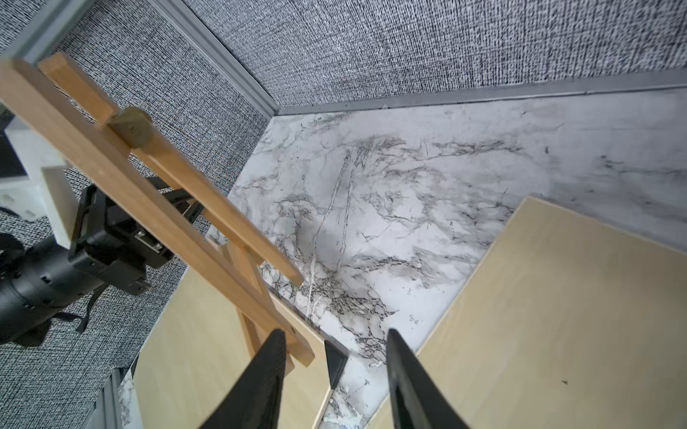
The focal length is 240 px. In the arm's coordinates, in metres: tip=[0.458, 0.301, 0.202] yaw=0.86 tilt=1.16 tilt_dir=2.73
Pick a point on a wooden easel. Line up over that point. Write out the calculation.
Wooden easel: at (96, 146)
Where the gripper would land: (445, 369)
Gap right in the picture ≈ -0.072 m
Gap up in the picture ≈ 0.068 m
Picture right, in the arm's axes = (cos(yaw), sin(yaw)) = (cos(0.86), sin(0.86)) = (0.652, 0.758)
Picture up, in the arm's axes = (-sin(yaw), cos(yaw)) = (-0.758, 0.652)
Move = gap right × picture right + gap up × picture up = -0.072 × (0.652, 0.758) + 0.068 × (-0.758, 0.652) = (-0.098, -0.010) m
Target = tip + move = (0.458, 0.301) + (-0.098, -0.010) = (0.360, 0.291) m
Distance to move = √((-0.098)² + (-0.010)²) = 0.099 m
Lined up before moving (within 0.02 m)? 0.099 ≥ 0.02, so no
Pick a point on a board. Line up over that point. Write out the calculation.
Board: at (556, 344)
Where the gripper would land: (445, 369)
Gap right in the picture ≈ 0.088 m
Gap up in the picture ≈ 0.015 m
Picture right, in the arm's axes = (cos(yaw), sin(yaw)) = (cos(0.86), sin(0.86)) = (0.652, 0.758)
Picture up, in the arm's axes = (-sin(yaw), cos(yaw)) = (-0.758, 0.652)
Move = gap right × picture right + gap up × picture up = 0.088 × (0.652, 0.758) + 0.015 × (-0.758, 0.652) = (0.046, 0.076) m
Target = tip + move = (0.458, 0.301) + (0.046, 0.076) = (0.504, 0.377) m
Distance to move = √(0.046² + 0.076²) = 0.089 m
Lined up before moving (within 0.02 m)? 0.089 ≥ 0.02, so no
